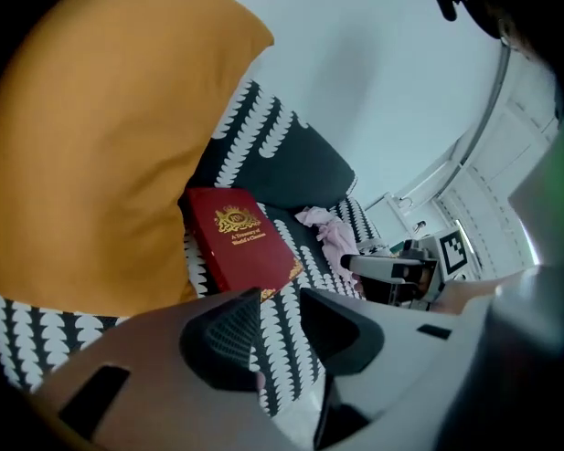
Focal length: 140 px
how far away is the red book at (238, 250) from the camera in this shot
Use mm.
234 millimetres.

distance camera the surface at (324, 216)
Use mm.
567 millimetres.

Between the surface at (208, 214) and the surface at (328, 173), which is nearer the lens?
The surface at (208, 214).

Tell me how far into the scene the surface at (264, 304) sits, measured from the camera. Use mm.
252 millimetres.

Okay, the surface at (315, 215) versus the surface at (324, 104): which one's closer to the camera?
The surface at (324, 104).

Give the depth of the surface at (326, 119) relative to the camera. Use mm.
383 millimetres.

what's the real distance the surface at (208, 214) to the red book at (238, 250)
Use mm.
92 millimetres.

